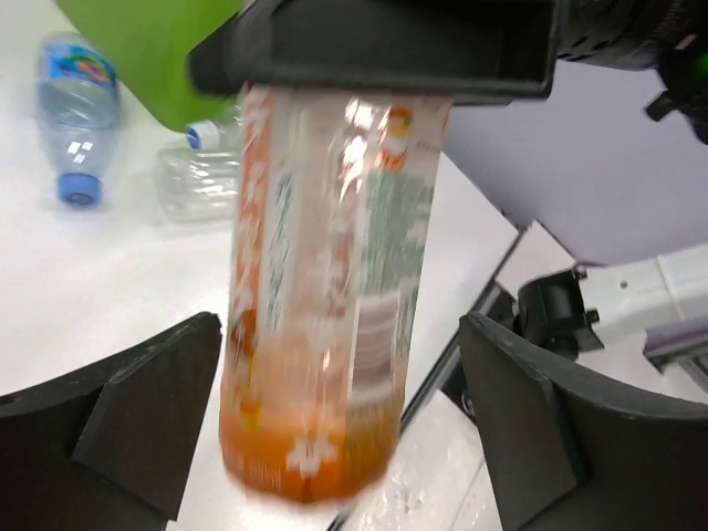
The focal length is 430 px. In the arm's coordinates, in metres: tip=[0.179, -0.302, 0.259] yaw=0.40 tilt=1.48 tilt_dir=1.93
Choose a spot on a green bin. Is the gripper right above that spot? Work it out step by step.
Green bin: pixel (144, 44)
Going straight down, the gripper lands at: (203, 450)
Error right in the image ≈ -0.135 m
Error up in the image ≈ 0.337 m
Image right, in the arm's axes = (cos(yaw), sin(yaw)) = (cos(0.40), sin(0.40)) = (0.921, 0.389)
Image up, in the arm's axes = (-sin(yaw), cos(yaw)) = (-0.389, 0.921)
Move = error right * image right + error up * image up = -0.135 * (0.921, 0.389) + 0.337 * (-0.389, 0.921) = (-0.255, 0.258) m
New position = tip + move = (0.179, -0.302) + (-0.255, 0.258) = (-0.076, -0.044) m
Distance to move = sqrt((-0.255)^2 + 0.258^2) = 0.363 m
Lined up (within 0.02 m)? 0.363 >= 0.02, so no
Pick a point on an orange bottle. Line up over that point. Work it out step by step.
Orange bottle: pixel (321, 299)
Going straight down, the gripper lands at: (203, 450)
Error right in the image ≈ -0.022 m, after correcting for the viewing angle (in raw pixels, the point is right of the landing spot)
Error up in the image ≈ -0.016 m, after correcting for the viewing angle (in raw pixels, the point is above the landing spot)
Image right, in the arm's axes = (cos(yaw), sin(yaw)) = (cos(0.40), sin(0.40)) = (0.921, 0.389)
Image up, in the arm's axes = (-sin(yaw), cos(yaw)) = (-0.389, 0.921)
Move = error right * image right + error up * image up = -0.022 * (0.921, 0.389) + (-0.016) * (-0.389, 0.921) = (-0.014, -0.023) m
New position = tip + move = (0.179, -0.302) + (-0.014, -0.023) = (0.165, -0.325) m
Distance to move = sqrt((-0.014)^2 + (-0.023)^2) = 0.027 m
Already lined up (within 0.02 m)? 0.027 >= 0.02, so no
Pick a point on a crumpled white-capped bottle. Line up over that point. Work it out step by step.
Crumpled white-capped bottle: pixel (214, 135)
Going straight down, the gripper lands at: (203, 450)
Error right in the image ≈ -0.053 m, after correcting for the viewing angle (in raw pixels, the point is right of the landing spot)
Error up in the image ≈ 0.287 m
Image right, in the arm's axes = (cos(yaw), sin(yaw)) = (cos(0.40), sin(0.40)) = (0.921, 0.389)
Image up, in the arm's axes = (-sin(yaw), cos(yaw)) = (-0.389, 0.921)
Move = error right * image right + error up * image up = -0.053 * (0.921, 0.389) + 0.287 * (-0.389, 0.921) = (-0.160, 0.244) m
New position = tip + move = (0.179, -0.302) + (-0.160, 0.244) = (0.019, -0.058) m
Distance to move = sqrt((-0.160)^2 + 0.244^2) = 0.292 m
Already lined up (within 0.02 m)? 0.292 >= 0.02, so no
